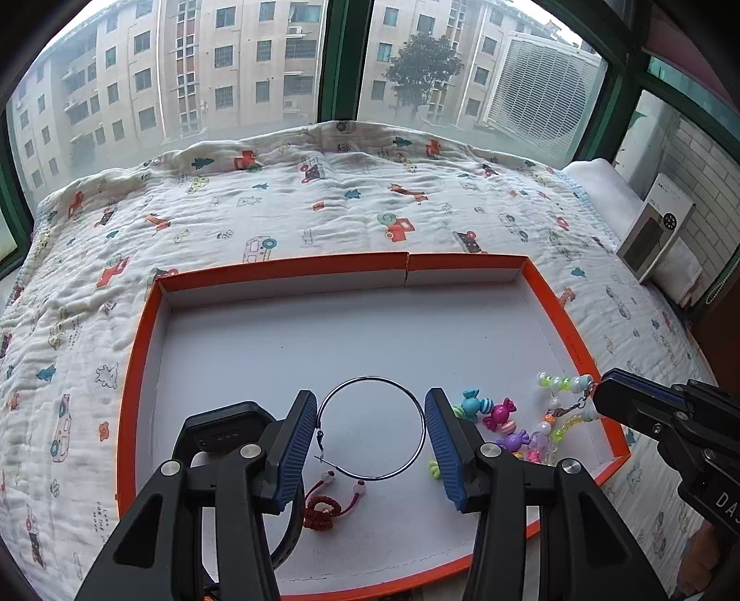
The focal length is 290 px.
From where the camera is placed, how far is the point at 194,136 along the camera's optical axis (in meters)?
0.281

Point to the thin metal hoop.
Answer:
(370, 428)

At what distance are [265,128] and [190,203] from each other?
0.552ft

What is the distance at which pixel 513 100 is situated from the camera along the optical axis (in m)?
0.362

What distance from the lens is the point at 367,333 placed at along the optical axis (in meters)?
0.187

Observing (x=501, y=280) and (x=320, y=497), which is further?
(x=501, y=280)

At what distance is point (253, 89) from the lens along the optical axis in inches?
10.39

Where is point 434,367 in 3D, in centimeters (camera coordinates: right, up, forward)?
(4.1, -2.9, 17.8)

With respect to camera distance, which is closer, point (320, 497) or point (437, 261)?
point (320, 497)

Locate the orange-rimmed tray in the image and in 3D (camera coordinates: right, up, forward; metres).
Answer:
[139,352], at (-0.140, -0.018, 0.129)

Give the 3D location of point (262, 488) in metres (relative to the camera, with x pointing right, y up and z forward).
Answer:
(-0.031, -0.048, 0.067)

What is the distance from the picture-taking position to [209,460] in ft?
0.406

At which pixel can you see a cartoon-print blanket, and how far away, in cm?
(324, 208), 26.3 cm

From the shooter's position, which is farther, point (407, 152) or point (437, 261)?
point (407, 152)

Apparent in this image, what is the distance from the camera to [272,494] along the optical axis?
6.5 centimetres

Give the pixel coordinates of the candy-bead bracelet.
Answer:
[490, 416]

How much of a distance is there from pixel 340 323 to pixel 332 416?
0.209ft

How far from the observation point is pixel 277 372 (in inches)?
6.39

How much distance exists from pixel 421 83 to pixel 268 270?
38.8 centimetres

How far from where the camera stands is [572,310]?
23.4 centimetres

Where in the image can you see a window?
(224, 56)

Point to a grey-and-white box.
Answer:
(657, 231)

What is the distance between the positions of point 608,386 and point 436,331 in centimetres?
12.1
